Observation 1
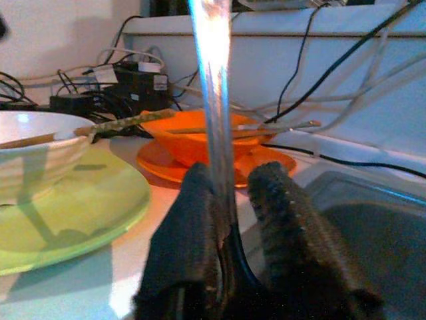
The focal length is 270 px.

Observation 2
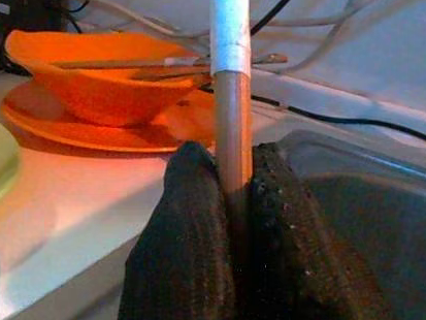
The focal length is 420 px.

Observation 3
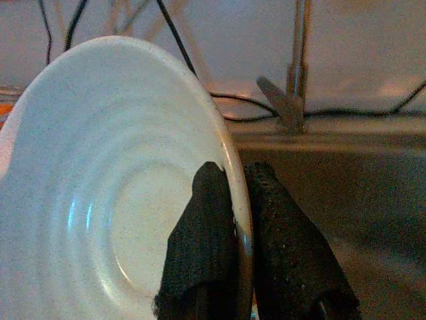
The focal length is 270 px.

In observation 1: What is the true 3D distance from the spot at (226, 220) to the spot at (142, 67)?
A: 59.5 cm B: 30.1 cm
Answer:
A
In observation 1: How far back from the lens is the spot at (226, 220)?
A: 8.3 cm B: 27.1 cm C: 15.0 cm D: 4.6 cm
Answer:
A
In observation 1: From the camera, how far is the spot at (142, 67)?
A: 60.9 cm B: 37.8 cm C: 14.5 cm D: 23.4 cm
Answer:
A
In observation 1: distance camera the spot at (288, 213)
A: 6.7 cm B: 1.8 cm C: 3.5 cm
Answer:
A
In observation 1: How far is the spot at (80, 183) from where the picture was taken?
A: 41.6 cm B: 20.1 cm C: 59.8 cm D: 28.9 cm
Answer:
D
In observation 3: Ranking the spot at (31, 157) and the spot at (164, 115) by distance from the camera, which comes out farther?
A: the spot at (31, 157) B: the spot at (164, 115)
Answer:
A
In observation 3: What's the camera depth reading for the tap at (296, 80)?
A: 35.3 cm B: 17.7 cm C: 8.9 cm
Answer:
A
